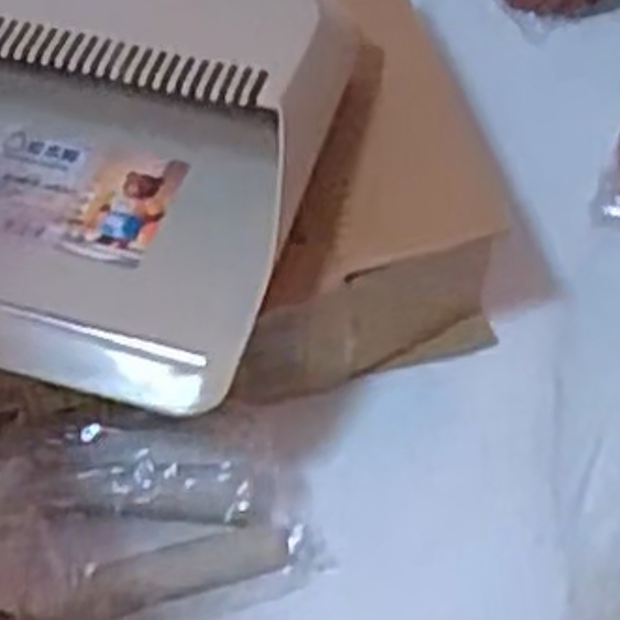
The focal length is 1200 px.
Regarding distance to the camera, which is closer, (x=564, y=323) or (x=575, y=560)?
(x=575, y=560)

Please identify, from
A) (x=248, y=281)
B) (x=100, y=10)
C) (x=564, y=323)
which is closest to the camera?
(x=248, y=281)

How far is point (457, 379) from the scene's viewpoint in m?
0.688

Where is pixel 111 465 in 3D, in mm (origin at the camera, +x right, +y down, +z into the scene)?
(-100, 77, 613)

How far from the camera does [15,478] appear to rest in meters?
0.619

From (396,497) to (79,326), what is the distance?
19.6 centimetres

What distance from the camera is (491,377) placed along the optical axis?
0.689 m

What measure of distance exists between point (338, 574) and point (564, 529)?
0.121 meters

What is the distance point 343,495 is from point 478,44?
360mm

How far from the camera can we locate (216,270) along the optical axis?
1.898ft

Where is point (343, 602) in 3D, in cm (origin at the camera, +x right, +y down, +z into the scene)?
(1.6, 14.5, 62.6)

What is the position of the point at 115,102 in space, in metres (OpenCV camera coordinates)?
(-0.111, -0.118, 0.668)

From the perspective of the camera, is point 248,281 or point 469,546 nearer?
point 248,281

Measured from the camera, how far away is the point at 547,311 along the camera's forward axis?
712 millimetres

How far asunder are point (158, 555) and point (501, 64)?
0.414m

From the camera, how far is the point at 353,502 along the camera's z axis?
2.130 feet

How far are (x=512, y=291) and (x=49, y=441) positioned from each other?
0.279 meters

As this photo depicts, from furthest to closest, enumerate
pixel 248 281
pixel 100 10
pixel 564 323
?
pixel 564 323 → pixel 100 10 → pixel 248 281

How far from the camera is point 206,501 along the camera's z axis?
626 millimetres

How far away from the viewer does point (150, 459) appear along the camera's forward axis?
24.34 inches

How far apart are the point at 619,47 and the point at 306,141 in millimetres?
286

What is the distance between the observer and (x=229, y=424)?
25.33 inches

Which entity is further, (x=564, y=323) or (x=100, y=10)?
(x=564, y=323)
